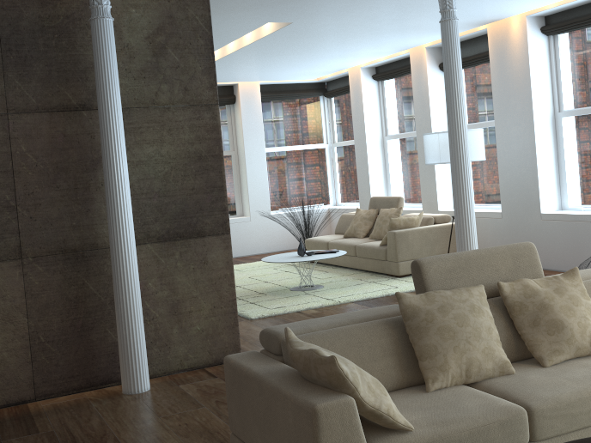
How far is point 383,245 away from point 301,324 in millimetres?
5962

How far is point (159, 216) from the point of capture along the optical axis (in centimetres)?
568

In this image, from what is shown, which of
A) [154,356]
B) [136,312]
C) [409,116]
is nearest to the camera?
[136,312]

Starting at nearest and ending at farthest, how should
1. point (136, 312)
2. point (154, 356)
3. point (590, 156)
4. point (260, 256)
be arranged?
point (136, 312) < point (154, 356) < point (590, 156) < point (260, 256)

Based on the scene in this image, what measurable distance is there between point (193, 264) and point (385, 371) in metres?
2.55

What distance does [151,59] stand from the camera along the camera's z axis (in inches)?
221

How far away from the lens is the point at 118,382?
5589mm

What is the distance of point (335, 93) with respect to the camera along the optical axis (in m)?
13.7

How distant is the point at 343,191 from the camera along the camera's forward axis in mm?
14055

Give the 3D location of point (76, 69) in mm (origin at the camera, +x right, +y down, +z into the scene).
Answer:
(-1559, -1081, 5391)

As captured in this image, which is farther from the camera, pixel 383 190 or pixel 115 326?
pixel 383 190

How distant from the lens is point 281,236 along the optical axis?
13534 millimetres

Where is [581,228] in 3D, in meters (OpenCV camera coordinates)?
(3.17, 0.08, 8.47)

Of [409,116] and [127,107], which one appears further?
[409,116]

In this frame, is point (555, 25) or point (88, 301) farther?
point (555, 25)

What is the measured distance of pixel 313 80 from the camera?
13720 mm

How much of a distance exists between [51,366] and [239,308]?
2.99 m

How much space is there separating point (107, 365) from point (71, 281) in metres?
0.67

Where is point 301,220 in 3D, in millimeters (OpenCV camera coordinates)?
(91, -23, 12453)

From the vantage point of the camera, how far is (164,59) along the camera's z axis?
5.66 metres

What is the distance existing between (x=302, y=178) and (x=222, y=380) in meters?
8.81

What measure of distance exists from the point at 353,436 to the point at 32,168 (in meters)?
3.36

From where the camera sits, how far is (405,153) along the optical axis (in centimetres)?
1204
